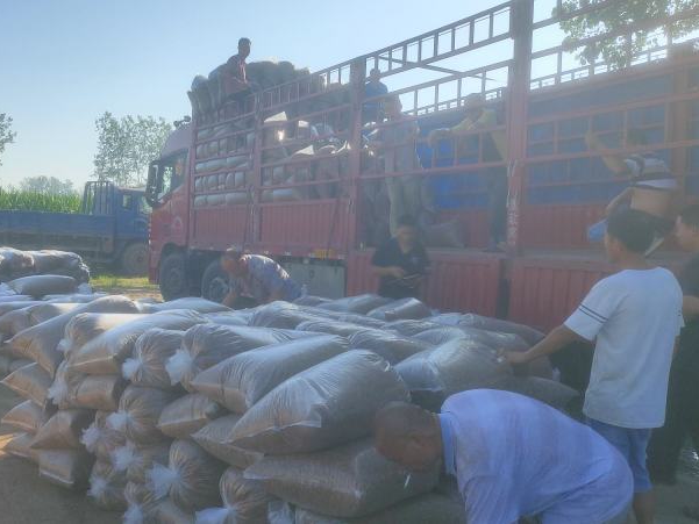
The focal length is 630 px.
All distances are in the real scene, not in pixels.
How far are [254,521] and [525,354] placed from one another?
1234mm

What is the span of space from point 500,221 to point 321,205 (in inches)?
69.7

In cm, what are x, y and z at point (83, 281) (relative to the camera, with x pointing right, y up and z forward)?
(-360, -27, 847)

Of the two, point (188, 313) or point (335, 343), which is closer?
point (335, 343)

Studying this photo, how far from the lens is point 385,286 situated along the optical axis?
16.1 feet

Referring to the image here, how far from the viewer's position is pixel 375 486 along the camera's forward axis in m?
2.00

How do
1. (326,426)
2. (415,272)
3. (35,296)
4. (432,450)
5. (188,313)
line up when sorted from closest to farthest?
(432,450) < (326,426) < (188,313) < (415,272) < (35,296)

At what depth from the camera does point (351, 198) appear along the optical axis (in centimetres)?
577

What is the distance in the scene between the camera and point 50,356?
373 centimetres

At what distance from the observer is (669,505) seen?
10.9 ft

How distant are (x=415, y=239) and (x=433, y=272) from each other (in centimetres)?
31

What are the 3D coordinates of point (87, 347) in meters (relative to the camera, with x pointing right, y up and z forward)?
(-1.36, -0.45, 3.24)

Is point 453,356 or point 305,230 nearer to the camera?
point 453,356

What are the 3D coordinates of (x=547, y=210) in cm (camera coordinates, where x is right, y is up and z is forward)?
(169, 44, 536)

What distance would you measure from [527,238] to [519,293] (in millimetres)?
1367

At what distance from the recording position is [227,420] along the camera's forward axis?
8.33 ft

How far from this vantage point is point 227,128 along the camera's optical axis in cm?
795

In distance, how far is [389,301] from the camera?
14.1ft

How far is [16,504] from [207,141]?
592 centimetres

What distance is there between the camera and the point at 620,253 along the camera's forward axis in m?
2.46

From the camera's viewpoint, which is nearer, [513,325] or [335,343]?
[335,343]

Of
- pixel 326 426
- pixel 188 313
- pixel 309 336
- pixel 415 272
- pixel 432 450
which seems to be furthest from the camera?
pixel 415 272

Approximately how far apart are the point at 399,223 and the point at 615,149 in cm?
172
